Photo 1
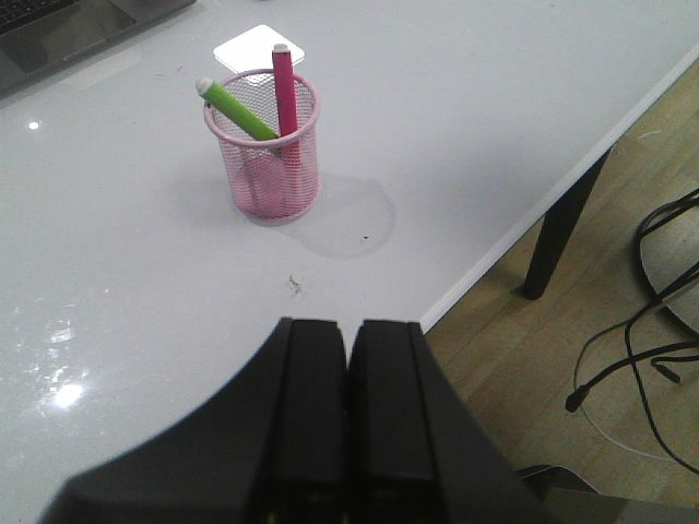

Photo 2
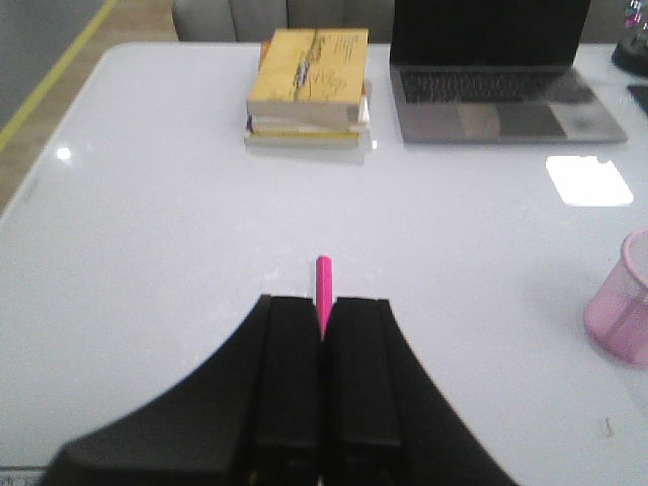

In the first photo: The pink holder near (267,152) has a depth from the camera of 401 mm.
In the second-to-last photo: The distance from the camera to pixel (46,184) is 495 mm.
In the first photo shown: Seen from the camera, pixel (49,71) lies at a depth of 581 mm.
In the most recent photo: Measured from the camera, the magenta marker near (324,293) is 478 mm away.
